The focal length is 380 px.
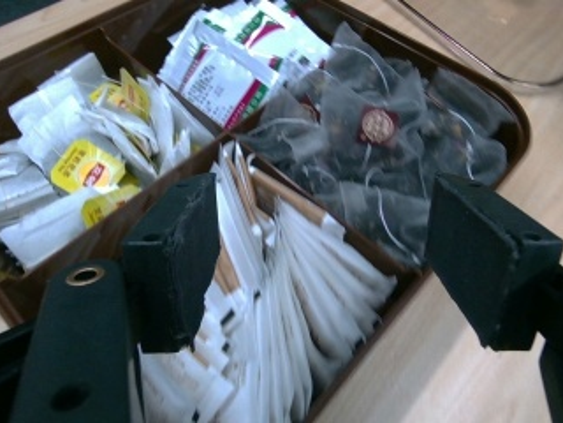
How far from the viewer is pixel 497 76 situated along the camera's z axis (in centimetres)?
31.1

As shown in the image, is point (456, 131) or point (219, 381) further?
point (456, 131)

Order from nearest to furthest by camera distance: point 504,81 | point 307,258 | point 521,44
point 307,258 → point 504,81 → point 521,44

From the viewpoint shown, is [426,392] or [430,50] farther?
[430,50]

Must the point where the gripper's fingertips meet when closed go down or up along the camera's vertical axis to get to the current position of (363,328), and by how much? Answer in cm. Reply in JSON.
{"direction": "down", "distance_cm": 4.3}

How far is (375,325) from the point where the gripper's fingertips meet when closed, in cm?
6.0

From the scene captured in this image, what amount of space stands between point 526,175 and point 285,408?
22.7cm

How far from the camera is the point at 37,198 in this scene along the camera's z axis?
196 millimetres

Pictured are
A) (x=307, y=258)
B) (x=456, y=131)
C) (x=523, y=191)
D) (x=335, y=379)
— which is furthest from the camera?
(x=523, y=191)

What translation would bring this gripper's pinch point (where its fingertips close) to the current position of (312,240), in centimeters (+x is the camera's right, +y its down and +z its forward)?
(-0.1, 1.1, 6.1)

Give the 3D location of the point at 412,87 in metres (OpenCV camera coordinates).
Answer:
(0.075, -0.071, 0.215)

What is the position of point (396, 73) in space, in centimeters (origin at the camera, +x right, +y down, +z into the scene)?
(7.1, -8.6, 23.3)

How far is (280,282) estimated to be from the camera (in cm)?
16.4

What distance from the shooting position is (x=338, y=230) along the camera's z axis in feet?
0.571

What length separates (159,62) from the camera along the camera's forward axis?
0.293m

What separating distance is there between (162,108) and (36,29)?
21.9 centimetres

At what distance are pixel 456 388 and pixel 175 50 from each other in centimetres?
27.5

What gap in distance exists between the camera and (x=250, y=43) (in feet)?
0.855

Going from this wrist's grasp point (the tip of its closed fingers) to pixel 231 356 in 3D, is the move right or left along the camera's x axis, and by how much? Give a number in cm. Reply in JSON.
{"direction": "left", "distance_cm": 3.6}

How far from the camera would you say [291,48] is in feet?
0.853

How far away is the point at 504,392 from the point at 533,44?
1.006 feet

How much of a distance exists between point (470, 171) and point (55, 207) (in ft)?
0.680

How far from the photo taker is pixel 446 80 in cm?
22.3

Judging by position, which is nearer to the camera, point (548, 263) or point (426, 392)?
point (548, 263)

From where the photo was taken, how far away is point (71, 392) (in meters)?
0.052

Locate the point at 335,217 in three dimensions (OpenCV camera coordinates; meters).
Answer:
(0.025, 0.003, 0.178)

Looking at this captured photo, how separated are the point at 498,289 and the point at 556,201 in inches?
8.71
